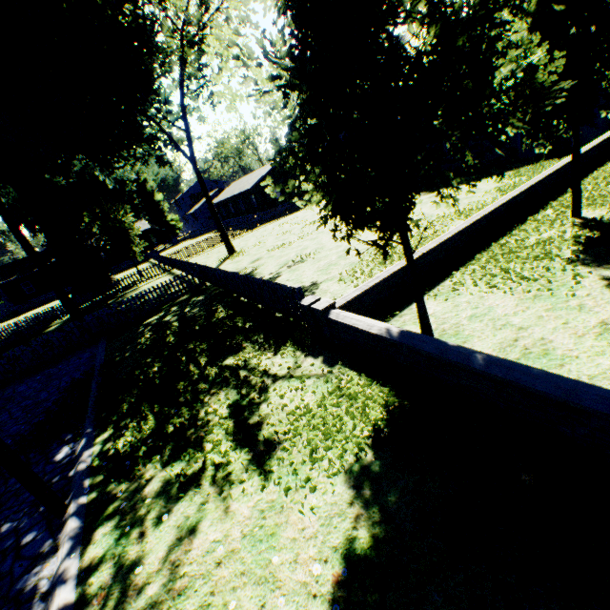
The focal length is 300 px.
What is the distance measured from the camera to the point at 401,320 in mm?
7289

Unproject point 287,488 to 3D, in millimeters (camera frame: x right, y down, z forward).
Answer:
(-249, 2587, 4301)

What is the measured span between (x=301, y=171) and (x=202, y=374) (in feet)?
19.7

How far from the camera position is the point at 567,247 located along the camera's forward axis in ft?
25.0

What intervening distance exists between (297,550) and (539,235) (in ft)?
32.6

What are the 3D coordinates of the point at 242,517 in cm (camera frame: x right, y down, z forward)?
(-86, 292, 420)

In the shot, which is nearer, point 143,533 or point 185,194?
point 143,533

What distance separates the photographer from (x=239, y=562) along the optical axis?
3686mm

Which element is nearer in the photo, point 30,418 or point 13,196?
point 30,418

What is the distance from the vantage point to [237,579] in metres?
3.54

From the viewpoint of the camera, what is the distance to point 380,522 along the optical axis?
140 inches

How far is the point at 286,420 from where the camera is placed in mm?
5590

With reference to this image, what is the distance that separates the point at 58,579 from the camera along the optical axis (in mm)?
4215

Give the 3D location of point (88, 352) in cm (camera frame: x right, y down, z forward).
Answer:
(-991, 216, 1394)

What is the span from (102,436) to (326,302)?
6.18 m

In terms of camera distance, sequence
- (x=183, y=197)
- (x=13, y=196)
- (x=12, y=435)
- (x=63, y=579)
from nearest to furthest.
(x=63, y=579), (x=12, y=435), (x=13, y=196), (x=183, y=197)

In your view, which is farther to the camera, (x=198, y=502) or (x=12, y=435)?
(x=12, y=435)

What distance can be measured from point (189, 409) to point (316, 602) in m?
4.74

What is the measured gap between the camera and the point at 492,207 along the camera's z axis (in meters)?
10.0

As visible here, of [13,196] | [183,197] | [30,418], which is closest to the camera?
[30,418]

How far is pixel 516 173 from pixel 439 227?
7794 mm

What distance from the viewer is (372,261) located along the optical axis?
451 inches

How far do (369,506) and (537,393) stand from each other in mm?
2409
